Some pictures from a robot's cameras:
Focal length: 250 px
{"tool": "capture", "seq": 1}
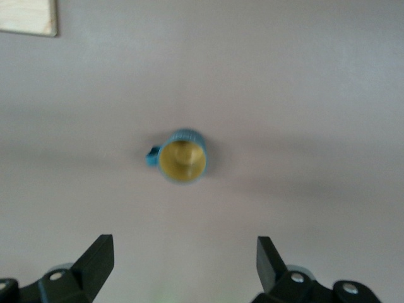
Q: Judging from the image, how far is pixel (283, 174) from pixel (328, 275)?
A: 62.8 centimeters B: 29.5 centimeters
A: B
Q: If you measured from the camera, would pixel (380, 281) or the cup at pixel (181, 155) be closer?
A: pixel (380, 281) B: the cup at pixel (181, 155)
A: B
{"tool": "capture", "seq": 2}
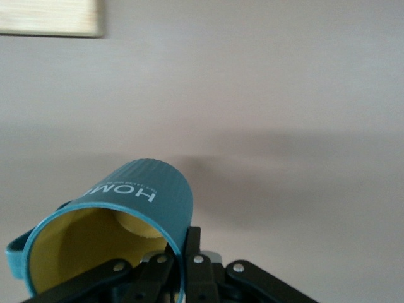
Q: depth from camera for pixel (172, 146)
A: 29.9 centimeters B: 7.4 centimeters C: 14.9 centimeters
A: A
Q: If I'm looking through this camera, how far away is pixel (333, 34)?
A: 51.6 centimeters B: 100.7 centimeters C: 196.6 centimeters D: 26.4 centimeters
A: D
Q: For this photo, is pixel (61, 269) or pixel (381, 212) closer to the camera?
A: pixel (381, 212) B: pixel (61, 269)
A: B
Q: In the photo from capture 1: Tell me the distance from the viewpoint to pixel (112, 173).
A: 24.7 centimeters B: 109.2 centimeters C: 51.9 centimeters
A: C
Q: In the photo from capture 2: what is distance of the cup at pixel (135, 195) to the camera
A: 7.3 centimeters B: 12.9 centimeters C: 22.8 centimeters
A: B
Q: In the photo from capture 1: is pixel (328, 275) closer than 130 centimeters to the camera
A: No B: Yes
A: B
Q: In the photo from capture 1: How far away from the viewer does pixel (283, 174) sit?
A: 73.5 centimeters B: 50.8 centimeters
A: B
